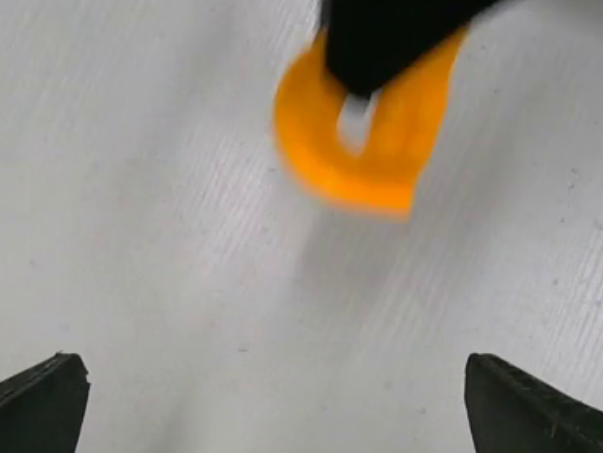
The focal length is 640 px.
| the surface at (206, 381) depth value | 28 centimeters |
| the surface at (481, 448) depth estimate | 14 centimeters |
| the surface at (592, 339) range from camera | 29 centimeters |
| camera depth of the surface at (200, 304) | 28 centimeters |
| estimated depth of the surface at (48, 254) | 28 centimeters |
| viewer distance to the surface at (2, 177) | 28 centimeters |
| estimated depth of the surface at (308, 282) | 29 centimeters |
